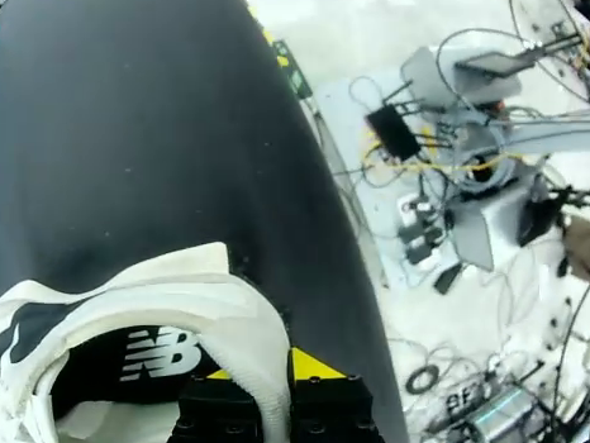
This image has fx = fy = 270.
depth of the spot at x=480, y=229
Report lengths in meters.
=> 0.716 meters
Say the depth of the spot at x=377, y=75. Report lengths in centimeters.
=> 83.2 centimeters
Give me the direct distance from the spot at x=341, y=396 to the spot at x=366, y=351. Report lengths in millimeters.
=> 170 millimeters
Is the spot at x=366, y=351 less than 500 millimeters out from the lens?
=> yes
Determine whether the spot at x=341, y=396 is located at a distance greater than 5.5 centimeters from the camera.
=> yes
